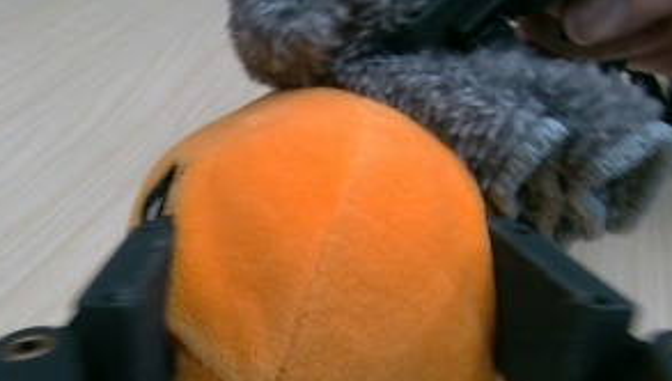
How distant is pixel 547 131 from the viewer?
118 millimetres

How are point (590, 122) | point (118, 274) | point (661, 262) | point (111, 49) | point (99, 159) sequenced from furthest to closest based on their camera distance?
point (111, 49) → point (99, 159) → point (661, 262) → point (590, 122) → point (118, 274)

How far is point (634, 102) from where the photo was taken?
0.405 ft

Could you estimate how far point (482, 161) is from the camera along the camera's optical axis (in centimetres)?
12.1

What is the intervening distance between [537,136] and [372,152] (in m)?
0.054

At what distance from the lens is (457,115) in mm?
122

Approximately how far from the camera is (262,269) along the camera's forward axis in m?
0.075

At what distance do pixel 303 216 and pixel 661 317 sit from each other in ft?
0.709

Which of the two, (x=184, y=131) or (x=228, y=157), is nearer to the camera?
(x=228, y=157)

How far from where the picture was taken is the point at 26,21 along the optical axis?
418 millimetres

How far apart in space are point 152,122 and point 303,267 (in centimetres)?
27.1

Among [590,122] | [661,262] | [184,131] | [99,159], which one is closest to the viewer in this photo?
[590,122]

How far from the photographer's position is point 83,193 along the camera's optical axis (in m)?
0.260

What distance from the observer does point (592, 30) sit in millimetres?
163

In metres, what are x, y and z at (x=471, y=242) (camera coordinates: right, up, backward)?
(0.022, -0.009, -0.086)

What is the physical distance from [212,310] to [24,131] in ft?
0.958

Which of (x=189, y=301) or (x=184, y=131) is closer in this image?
(x=189, y=301)

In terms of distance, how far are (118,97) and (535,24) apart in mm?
270

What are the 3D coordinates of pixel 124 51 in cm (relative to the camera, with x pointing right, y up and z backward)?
(-16.7, 11.0, -38.4)

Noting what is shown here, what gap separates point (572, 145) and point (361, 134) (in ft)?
0.204

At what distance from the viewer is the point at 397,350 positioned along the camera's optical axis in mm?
74

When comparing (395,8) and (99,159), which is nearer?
(395,8)

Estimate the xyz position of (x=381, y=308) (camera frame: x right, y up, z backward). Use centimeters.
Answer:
(0.7, -1.8, -7.5)
